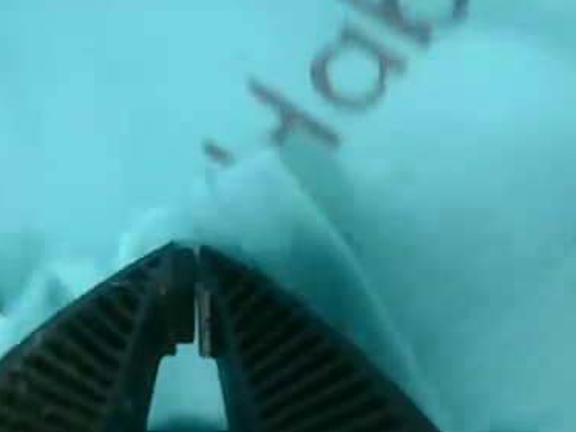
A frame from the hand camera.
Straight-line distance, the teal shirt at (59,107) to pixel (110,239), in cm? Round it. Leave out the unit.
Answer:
3
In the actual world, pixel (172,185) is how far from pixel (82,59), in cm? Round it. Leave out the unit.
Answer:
3
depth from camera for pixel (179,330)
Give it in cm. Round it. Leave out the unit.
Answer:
13
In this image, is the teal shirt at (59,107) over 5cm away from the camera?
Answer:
yes
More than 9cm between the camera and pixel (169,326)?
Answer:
yes
